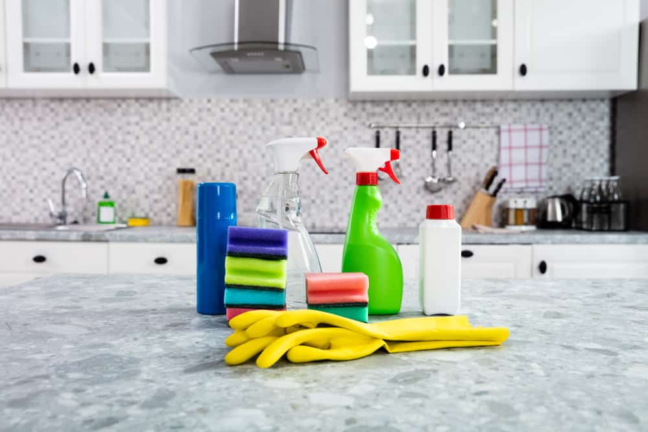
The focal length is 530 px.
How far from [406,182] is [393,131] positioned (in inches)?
12.3

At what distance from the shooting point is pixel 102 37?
9.15ft

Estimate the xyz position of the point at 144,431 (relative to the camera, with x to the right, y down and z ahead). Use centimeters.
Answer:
(-16, 19, 46)

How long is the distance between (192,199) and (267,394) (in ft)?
8.58

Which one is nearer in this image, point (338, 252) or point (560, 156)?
point (338, 252)

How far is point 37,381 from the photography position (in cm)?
58

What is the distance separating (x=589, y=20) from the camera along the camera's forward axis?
8.94ft

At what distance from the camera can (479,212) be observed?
298 centimetres

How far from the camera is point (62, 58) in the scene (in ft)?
9.24

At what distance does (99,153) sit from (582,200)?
2.76 meters

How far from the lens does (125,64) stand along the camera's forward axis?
9.18 feet

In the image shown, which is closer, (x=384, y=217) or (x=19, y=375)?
(x=19, y=375)

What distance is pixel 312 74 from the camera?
312 cm

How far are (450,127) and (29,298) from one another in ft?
8.32

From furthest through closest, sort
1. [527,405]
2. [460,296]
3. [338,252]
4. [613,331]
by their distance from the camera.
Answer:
[338,252], [460,296], [613,331], [527,405]

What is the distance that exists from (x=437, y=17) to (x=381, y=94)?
0.48 metres

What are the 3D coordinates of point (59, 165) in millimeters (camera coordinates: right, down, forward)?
(-1580, -303, 3162)

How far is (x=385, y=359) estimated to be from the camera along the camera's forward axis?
0.67m

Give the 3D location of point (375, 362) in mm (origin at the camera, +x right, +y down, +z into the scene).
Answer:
(64, 182, 656)

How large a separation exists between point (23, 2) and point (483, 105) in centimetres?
260

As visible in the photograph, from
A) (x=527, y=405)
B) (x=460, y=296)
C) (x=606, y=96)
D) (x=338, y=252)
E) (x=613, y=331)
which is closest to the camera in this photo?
(x=527, y=405)

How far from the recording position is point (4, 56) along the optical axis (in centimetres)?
279
